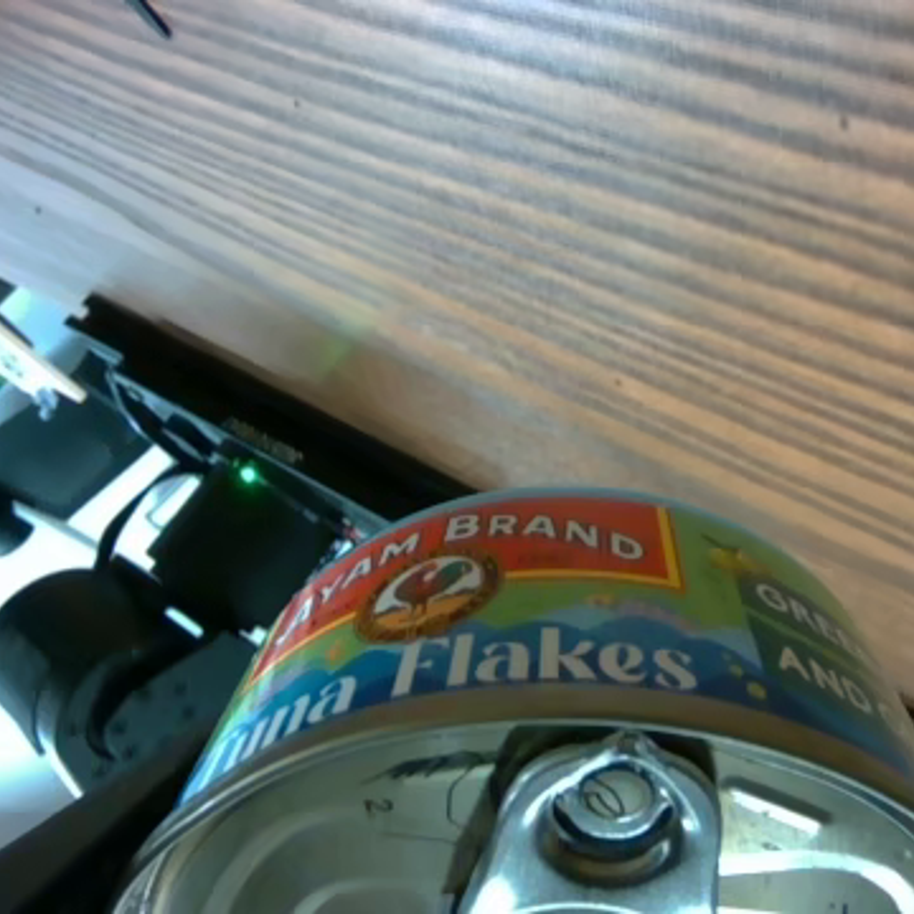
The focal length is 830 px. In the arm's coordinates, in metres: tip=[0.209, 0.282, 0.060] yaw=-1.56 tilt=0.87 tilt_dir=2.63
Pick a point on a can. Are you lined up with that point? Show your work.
Can: at (564, 719)
Spot straight below the gripper: (823, 303)
Gap right in the image ~ -0.001 m
Gap up in the image ~ 0.038 m (measured parallel to the ground, though from here the point appears below the landing spot)
Image right, in the arm's axes = (cos(yaw), sin(yaw)) = (cos(-1.56), sin(-1.56)) = (0.011, -1.000)
Image up, in the arm's axes = (-sin(yaw), cos(yaw)) = (1.000, 0.011)
Move = gap right * image right + gap up * image up = -0.001 * (0.011, -1.000) + 0.038 * (1.000, 0.011) = (0.038, 0.001) m
Goal = tip + move = (0.209, 0.282) + (0.038, 0.001) = (0.247, 0.283) m
Length of the move = sqrt(0.038**2 + 0.001**2) = 0.038 m
Lined up (within 0.02 m)? 0.038 >= 0.02, so no
